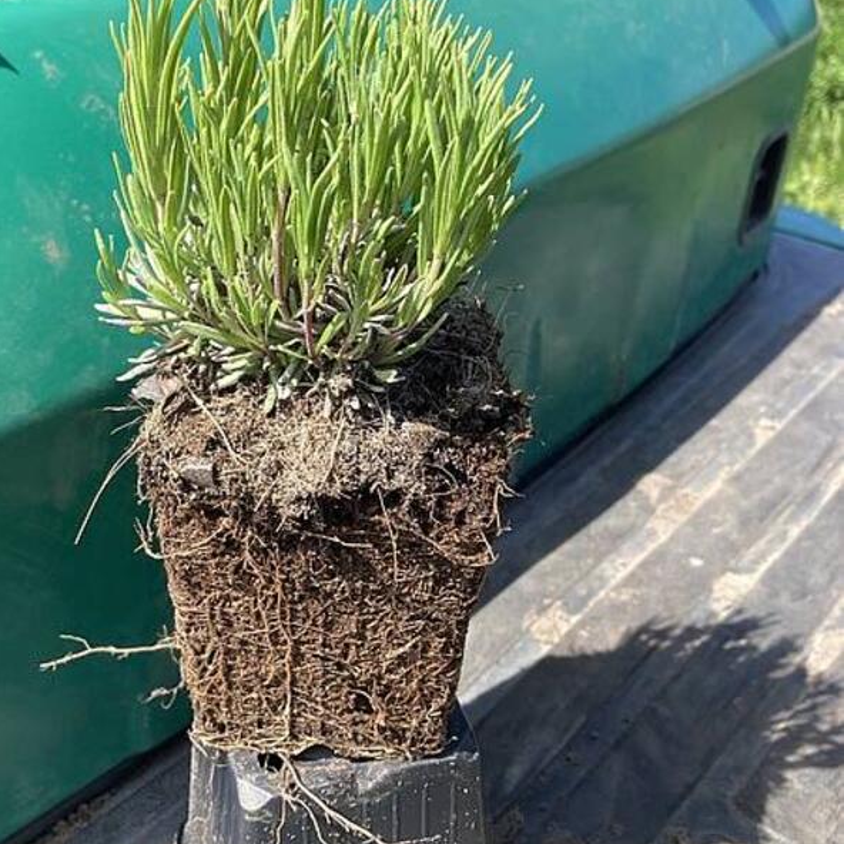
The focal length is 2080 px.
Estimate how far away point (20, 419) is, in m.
0.550
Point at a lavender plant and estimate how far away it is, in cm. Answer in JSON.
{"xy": [294, 150], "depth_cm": 48.2}
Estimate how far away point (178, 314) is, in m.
0.507
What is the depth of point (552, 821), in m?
0.664
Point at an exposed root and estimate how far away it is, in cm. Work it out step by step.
Pixel: (332, 545)
Edges: (238, 746), (461, 301)
Span in pixels = √((461 − 238)² + (746 − 301)²) = 498 px
Real span ≈ 12.5 cm
Depth = focal length × real span ÷ span in pixels = 2080 × 12.5 ÷ 498 = 52.2 cm
